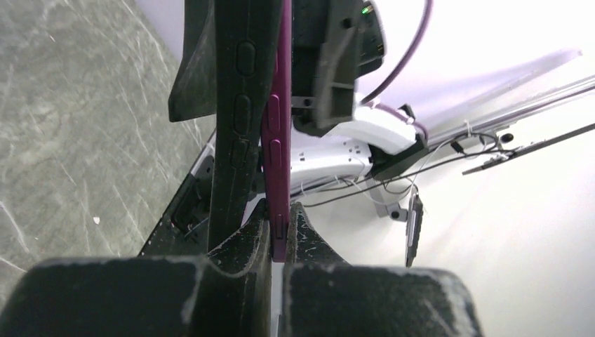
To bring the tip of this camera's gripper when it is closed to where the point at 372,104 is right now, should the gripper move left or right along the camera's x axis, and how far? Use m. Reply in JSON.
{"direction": "right", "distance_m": 0.118}

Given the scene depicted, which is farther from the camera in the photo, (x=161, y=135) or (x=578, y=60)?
(x=578, y=60)

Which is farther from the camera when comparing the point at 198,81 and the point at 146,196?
the point at 146,196

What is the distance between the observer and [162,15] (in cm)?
66.2

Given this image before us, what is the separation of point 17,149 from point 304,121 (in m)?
0.319

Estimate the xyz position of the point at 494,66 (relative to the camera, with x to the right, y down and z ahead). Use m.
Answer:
(0.498, -0.262, 0.756)

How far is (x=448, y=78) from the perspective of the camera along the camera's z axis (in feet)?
2.521

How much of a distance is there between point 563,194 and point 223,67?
4.708 ft

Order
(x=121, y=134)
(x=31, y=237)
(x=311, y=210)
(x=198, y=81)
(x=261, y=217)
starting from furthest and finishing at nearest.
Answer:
(x=311, y=210) > (x=121, y=134) > (x=31, y=237) > (x=198, y=81) > (x=261, y=217)

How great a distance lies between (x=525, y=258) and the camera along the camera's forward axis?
1.344m

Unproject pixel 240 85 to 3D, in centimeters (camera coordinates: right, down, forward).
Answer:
(-1.6, -2.5, 8.8)

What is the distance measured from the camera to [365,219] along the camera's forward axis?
121.3cm

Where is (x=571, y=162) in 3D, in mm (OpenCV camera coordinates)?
(932, -27, 1015)

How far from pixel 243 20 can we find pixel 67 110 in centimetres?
43.6

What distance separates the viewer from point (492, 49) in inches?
28.73

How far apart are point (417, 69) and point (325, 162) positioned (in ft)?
1.341

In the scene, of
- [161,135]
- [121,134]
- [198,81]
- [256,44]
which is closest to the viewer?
[256,44]

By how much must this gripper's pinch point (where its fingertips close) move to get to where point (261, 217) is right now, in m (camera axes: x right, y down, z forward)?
(-0.007, 0.000, -0.035)

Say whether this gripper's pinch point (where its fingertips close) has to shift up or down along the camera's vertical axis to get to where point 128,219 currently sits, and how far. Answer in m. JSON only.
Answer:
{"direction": "down", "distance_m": 0.051}

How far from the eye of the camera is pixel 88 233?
0.366m

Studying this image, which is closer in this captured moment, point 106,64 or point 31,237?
point 31,237

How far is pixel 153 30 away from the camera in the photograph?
64.1cm

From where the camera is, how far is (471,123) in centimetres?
75.5

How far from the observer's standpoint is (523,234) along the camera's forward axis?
4.084 ft

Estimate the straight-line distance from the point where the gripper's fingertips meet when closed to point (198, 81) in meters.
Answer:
0.093

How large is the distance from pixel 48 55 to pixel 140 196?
0.224 meters

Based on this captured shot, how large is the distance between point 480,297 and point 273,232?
6.124 ft
